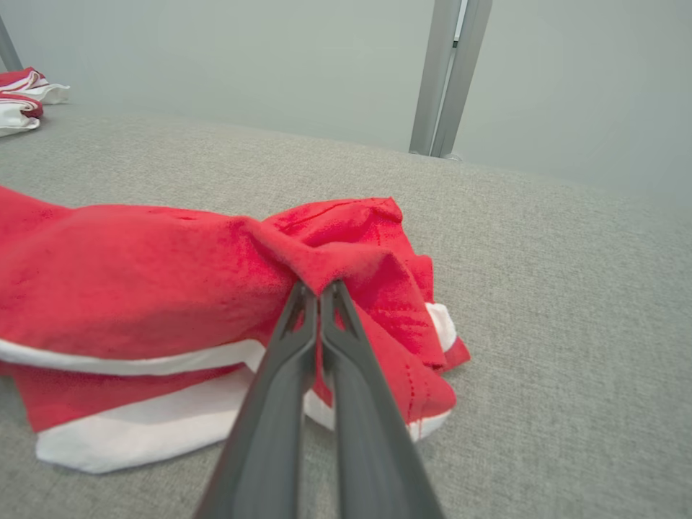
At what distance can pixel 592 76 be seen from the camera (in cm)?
50.5

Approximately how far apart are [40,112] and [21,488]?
0.41m

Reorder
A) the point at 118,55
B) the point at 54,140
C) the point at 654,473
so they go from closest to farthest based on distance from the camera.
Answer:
the point at 654,473 < the point at 54,140 < the point at 118,55

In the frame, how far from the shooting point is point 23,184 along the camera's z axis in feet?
0.84

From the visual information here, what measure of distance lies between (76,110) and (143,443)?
0.46 meters

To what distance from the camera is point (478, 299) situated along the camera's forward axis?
19.8 cm

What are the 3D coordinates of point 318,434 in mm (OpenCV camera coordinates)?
(-11, 68, 137)

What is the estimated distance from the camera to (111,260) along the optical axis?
10.9cm

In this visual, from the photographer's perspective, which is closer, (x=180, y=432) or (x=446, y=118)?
(x=180, y=432)

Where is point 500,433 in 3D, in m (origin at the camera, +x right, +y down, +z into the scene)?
(0.061, 0.069, 0.146)

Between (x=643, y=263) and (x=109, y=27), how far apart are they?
0.90m

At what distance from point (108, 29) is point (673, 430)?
37.21 inches

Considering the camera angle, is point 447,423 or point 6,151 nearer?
point 447,423

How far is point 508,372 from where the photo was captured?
16.6cm

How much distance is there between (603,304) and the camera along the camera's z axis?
0.670ft

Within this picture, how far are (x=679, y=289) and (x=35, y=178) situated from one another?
1.507ft

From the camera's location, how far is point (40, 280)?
106 mm

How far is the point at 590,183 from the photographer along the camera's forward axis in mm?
591

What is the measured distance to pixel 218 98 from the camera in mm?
678

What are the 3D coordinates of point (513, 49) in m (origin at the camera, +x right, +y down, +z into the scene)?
(0.232, -0.292, 0.512)

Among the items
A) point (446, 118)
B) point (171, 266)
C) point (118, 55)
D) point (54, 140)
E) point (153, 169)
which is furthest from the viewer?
point (118, 55)

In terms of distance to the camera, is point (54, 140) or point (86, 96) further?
point (86, 96)

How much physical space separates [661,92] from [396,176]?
44.4cm
